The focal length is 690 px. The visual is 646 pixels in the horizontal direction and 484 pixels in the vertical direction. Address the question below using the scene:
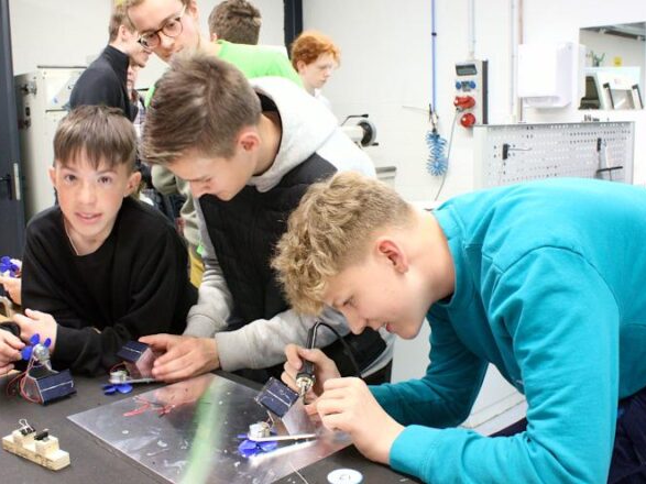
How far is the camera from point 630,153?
10.1 ft

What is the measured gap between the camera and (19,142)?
3.78 meters

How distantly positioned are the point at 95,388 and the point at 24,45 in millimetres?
3476

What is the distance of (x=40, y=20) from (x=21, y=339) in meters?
3.39

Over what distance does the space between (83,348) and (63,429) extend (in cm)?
26

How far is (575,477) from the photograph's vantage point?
80 centimetres

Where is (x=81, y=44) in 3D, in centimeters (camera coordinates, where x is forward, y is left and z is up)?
(428, 151, 124)

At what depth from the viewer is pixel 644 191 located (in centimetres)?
104

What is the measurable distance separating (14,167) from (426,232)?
3.19 meters

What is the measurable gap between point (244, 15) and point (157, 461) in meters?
1.79

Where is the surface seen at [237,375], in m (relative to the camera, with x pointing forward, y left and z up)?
(1.29, 0.16, -0.25)

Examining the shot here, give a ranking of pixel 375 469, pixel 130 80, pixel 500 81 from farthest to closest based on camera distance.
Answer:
pixel 500 81 > pixel 130 80 > pixel 375 469

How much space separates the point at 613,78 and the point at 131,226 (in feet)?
9.99

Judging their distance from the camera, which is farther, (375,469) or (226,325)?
(226,325)

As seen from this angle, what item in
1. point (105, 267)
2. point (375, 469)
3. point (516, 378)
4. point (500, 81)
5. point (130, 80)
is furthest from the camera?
point (500, 81)

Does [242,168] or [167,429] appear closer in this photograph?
[167,429]

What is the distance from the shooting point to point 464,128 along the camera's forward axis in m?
4.41

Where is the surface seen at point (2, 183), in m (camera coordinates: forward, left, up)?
(3.69, 1.74, 0.32)

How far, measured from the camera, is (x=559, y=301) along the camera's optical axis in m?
0.80

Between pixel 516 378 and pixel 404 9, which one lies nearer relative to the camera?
pixel 516 378

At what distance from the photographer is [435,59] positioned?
4529 millimetres

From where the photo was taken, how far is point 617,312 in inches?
33.9

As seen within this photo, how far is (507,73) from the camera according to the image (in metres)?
4.14
